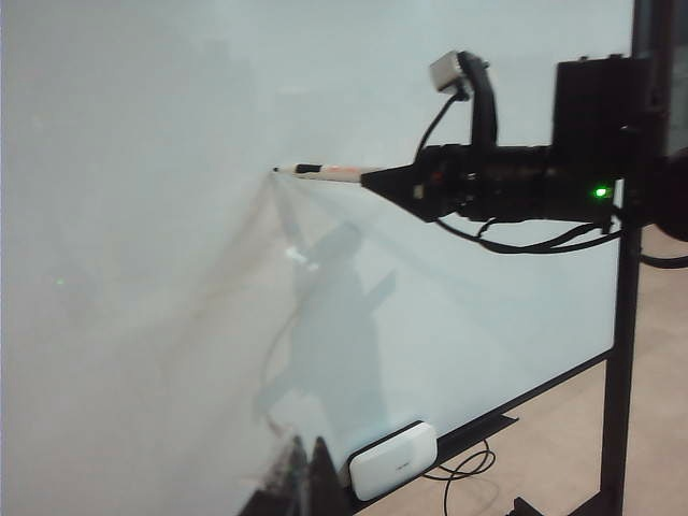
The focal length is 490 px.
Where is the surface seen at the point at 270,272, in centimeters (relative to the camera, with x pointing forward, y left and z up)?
(52.4, 8.9, -1.4)

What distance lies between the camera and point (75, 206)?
421mm

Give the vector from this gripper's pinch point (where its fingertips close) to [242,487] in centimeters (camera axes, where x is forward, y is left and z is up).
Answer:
(47.2, 11.9, -22.6)

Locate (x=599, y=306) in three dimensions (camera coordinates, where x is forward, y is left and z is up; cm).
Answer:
(83.3, -41.8, -8.1)

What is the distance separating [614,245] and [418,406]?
0.435 metres

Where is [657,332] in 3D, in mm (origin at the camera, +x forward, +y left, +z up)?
(2158, -1337, -323)

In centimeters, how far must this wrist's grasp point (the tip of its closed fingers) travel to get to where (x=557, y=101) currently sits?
32.3

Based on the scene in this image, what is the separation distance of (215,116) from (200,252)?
131 mm

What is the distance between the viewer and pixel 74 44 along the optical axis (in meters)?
0.393

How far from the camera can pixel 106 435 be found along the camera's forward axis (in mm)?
478

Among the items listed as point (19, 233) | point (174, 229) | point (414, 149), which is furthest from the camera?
point (414, 149)

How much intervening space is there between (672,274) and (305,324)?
2511 mm

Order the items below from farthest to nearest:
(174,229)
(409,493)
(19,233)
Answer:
(409,493), (174,229), (19,233)

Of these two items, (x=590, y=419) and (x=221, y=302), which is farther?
(x=590, y=419)

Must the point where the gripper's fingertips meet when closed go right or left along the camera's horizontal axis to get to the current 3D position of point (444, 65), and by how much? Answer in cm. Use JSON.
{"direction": "right", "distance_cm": 7.8}

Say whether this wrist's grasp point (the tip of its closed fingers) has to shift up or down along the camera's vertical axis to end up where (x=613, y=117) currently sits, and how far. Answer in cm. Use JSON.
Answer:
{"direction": "up", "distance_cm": 13.0}

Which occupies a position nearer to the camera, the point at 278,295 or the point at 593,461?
the point at 278,295

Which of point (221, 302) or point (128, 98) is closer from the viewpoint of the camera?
point (128, 98)

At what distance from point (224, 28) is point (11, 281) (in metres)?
0.286

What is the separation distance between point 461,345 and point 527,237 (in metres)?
0.183

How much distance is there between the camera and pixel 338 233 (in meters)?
0.554

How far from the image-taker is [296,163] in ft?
1.676

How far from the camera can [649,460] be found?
1.485 meters

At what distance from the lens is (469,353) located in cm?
70.3

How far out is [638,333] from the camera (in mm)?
2169

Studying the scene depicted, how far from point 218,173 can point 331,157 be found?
12.4 centimetres

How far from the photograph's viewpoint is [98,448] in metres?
0.476
